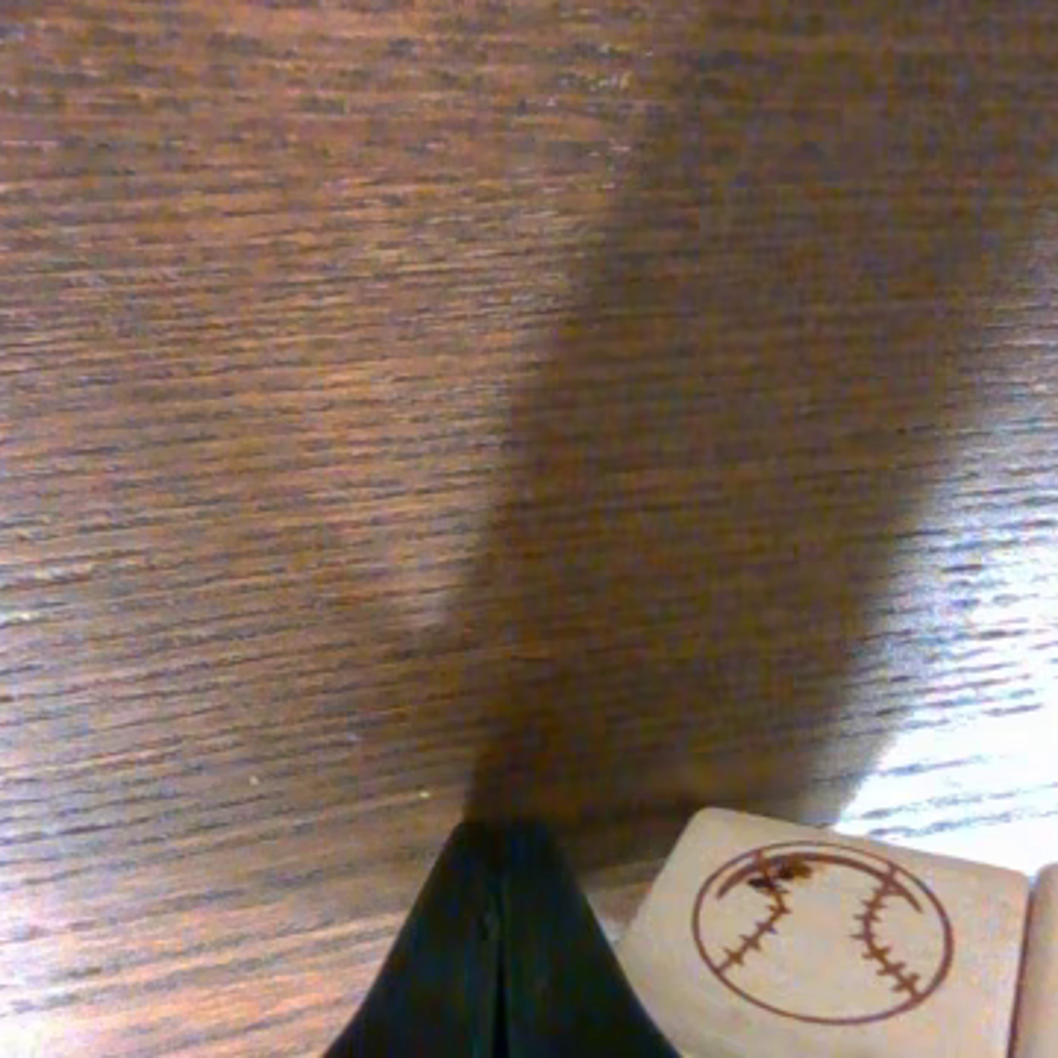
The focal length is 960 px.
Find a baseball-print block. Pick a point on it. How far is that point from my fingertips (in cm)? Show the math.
Where the fingertips would meet: pixel (504, 868), depth ~ 9.5 cm
Baseball-print block: pixel (821, 941), depth ~ 7.9 cm
Forward = object depth - fingertip depth = 7.9 - 9.5 = -1.6 cm
Right of the fingertips ~ 2.7 cm
Down from the fingertips ~ 0.1 cm
Total distance = sqrt(forward**2 + right**2 + down**2) = sqrt((-1.6)**2 + 2.7**2 + 0.1**2) = 3.1 cm
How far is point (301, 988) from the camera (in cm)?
9.9
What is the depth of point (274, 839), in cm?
9.3
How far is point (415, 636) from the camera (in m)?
0.088
